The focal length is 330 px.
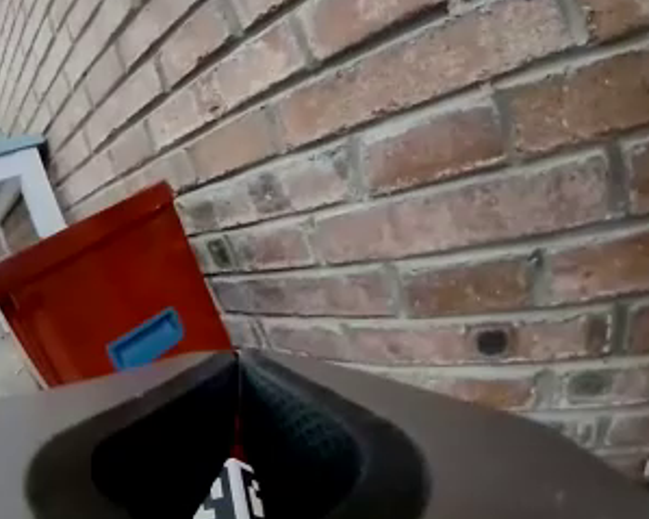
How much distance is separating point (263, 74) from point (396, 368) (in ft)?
1.025

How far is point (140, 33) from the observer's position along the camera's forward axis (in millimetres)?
285

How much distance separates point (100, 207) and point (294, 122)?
0.433 meters

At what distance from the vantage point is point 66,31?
0.338m

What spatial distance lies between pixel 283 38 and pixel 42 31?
1.816ft

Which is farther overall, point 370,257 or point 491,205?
point 370,257

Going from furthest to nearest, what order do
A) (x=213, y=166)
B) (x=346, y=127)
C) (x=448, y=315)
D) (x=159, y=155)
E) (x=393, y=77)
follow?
1. (x=159, y=155)
2. (x=213, y=166)
3. (x=448, y=315)
4. (x=346, y=127)
5. (x=393, y=77)

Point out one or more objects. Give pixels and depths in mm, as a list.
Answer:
- box (105, 283): 249 mm

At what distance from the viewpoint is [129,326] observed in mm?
269

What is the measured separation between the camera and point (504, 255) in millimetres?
252

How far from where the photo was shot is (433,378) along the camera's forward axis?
0.334 metres

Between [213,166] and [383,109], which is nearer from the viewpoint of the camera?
[383,109]

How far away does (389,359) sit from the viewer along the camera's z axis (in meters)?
0.346

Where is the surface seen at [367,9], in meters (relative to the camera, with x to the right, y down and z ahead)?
(0.042, -0.178, 0.201)

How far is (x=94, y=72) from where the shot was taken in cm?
35.0

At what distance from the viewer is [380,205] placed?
27.5 cm

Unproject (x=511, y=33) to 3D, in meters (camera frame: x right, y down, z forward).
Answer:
(0.131, -0.136, 0.178)

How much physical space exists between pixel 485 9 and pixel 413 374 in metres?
0.317
